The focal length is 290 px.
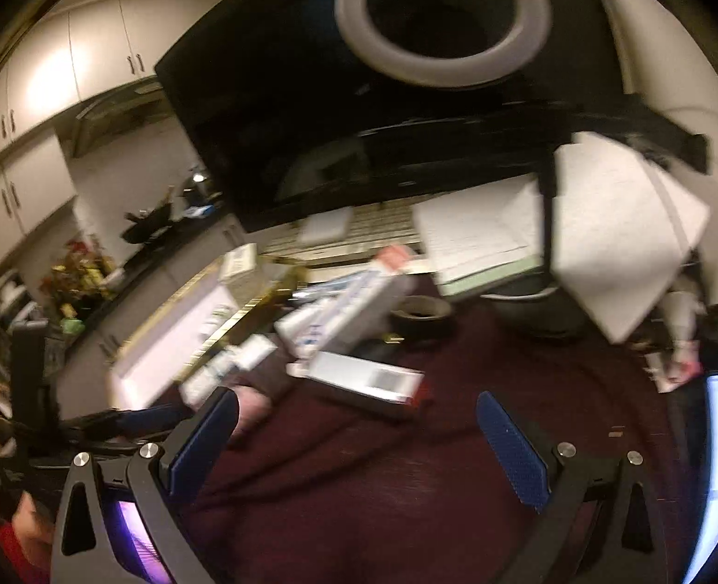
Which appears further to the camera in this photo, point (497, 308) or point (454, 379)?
point (497, 308)

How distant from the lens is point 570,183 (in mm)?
201

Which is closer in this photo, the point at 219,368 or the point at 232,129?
the point at 219,368

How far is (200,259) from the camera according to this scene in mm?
1096

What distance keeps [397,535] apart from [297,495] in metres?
0.07

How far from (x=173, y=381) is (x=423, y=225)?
318 millimetres

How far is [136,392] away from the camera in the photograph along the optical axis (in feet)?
0.98

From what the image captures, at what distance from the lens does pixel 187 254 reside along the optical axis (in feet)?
3.41

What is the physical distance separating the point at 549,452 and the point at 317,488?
14.9cm

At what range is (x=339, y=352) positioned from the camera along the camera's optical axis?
23.1 centimetres

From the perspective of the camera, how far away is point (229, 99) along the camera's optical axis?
35.1 centimetres

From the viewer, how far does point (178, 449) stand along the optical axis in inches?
2.41

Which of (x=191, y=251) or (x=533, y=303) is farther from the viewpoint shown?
(x=191, y=251)

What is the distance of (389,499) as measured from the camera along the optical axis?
134mm

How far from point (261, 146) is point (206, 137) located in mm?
127

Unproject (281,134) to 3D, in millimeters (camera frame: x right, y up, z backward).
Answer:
(-118, 241, -378)

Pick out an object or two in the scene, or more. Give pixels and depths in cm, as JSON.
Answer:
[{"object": "barcode box", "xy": [365, 380], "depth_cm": 17.5}]

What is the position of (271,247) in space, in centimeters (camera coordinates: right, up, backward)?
(-14.7, 7.5, -46.5)
